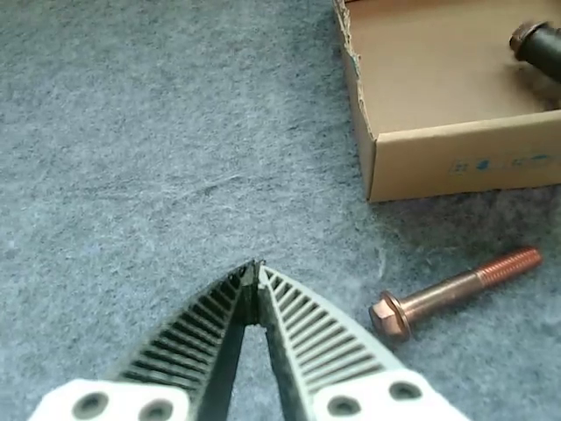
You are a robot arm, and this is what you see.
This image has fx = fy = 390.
The photo places the spot at [243, 199] at a depth of 20.7 centimeters.
The spot at [12, 96] appears at a camera distance of 27.9 centimeters.
Seen from the camera, the spot at [402, 196] lies at a depth of 18.8 centimeters.
The Euclidean distance from the spot at [338, 97] to the spot at [243, 199] measures 8.1 centimeters.
The range from the camera to the spot at [155, 272] is 19.7 centimeters.
The depth of the spot at [232, 97] minus the depth of the spot at [116, 332] comes out to 5.3 centimeters.
From where the picture was taken, the spot at [338, 97] is about 22.6 centimeters away.
The 3D distance between the spot at [155, 272] and the spot at [402, 196] comes to 12.6 centimeters.
